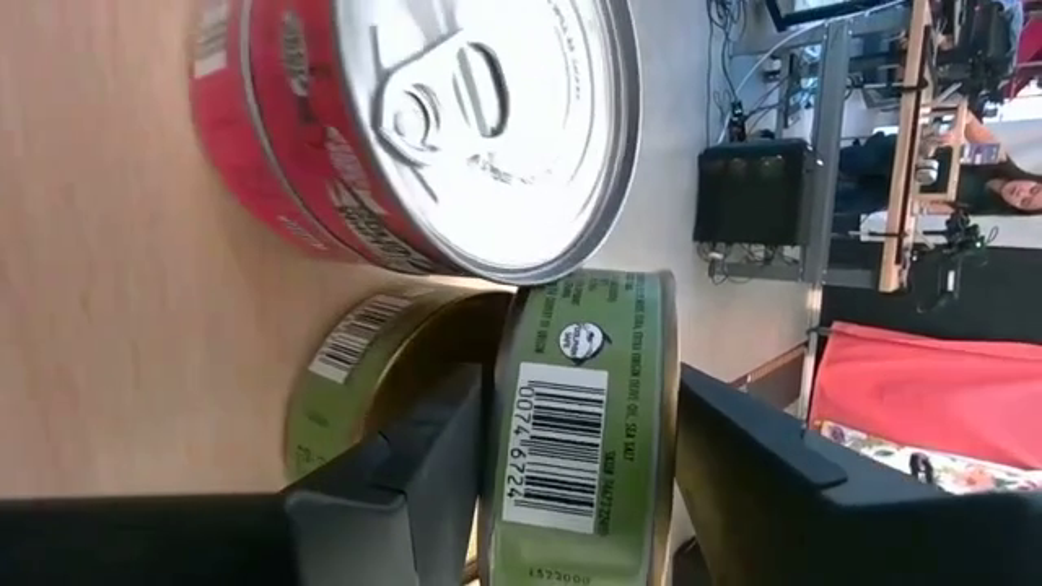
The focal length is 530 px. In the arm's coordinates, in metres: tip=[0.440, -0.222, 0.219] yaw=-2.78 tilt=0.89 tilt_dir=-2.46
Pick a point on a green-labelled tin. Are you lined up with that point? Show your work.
Green-labelled tin: at (578, 414)
Where the gripper would land if it went straight down: (461, 355)
Gap right in the image ≈ -0.015 m (measured parallel to the ground, though from here the point appears right of the landing spot)
Gap up in the image ≈ -0.001 m
Image right, in the arm's axes = (cos(yaw), sin(yaw)) = (cos(-2.78), sin(-2.78)) = (-0.935, -0.354)
Image up, in the arm's axes = (-sin(yaw), cos(yaw)) = (0.354, -0.935)
Move = gap right × image right + gap up × image up = -0.015 × (-0.935, -0.354) + (-0.001) × (0.354, -0.935) = (0.014, 0.006) m
Goal = tip + move = (0.440, -0.222) + (0.014, 0.006) = (0.454, -0.216) m
Distance to move = √(0.014² + 0.006²) = 0.015 m
Lined up (within 0.02 m)? 0.015 < 0.02, so yes
